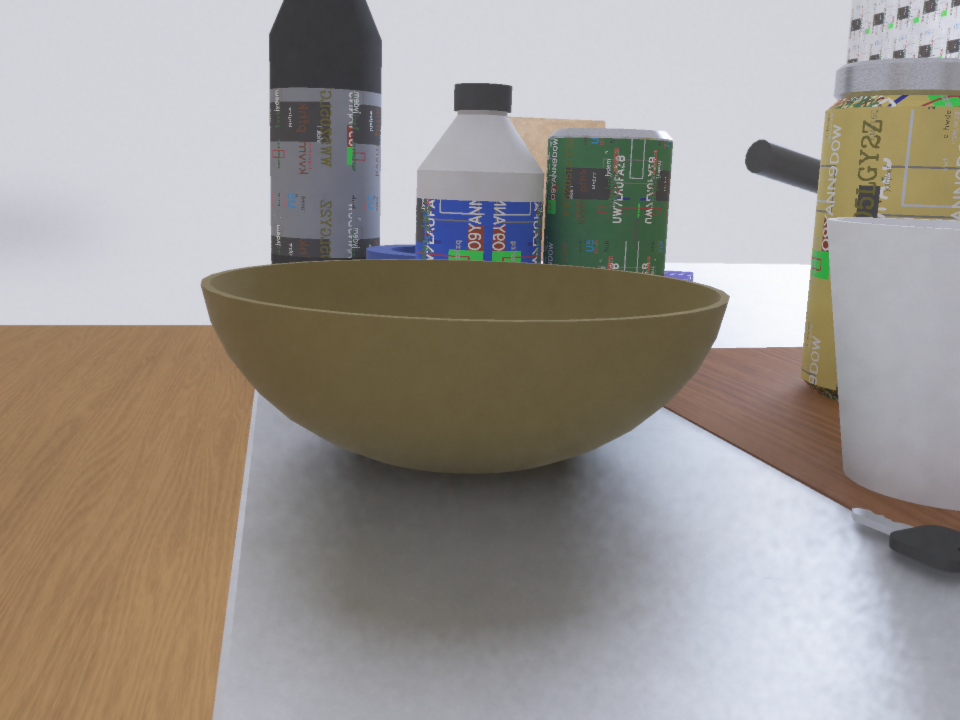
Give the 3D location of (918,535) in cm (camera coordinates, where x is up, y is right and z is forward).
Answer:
(-4.8, 12.1, 26.8)

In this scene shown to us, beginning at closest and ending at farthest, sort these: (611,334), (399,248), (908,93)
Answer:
1. (611,334)
2. (908,93)
3. (399,248)

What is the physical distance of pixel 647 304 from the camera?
15.76 inches

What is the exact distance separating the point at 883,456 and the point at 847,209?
15.7cm

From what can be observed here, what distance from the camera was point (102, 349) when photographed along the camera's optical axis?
4.054 metres

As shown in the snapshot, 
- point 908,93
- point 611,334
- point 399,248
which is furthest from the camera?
point 399,248

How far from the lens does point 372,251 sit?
2.024 feet

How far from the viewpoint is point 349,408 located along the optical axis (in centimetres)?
28.6

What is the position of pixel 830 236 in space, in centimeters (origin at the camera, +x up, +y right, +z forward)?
(4.1, 11.6, 31.9)

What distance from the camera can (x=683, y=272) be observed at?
75.7 cm

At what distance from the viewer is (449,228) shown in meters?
0.485

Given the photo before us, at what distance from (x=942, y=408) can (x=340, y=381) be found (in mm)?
180

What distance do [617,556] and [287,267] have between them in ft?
0.675

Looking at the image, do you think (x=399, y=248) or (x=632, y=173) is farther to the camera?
(x=399, y=248)

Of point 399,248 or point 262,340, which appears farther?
point 399,248

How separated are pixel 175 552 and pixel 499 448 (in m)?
1.813

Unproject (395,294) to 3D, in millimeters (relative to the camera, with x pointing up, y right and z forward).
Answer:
(29, -38, 433)

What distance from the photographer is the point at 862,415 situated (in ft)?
1.030

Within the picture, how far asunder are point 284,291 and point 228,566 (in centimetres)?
161.4

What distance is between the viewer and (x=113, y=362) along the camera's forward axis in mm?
3798

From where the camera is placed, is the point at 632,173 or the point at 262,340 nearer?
the point at 262,340

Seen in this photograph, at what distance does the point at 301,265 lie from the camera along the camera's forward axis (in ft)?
1.337

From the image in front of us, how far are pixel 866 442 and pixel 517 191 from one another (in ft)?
0.750
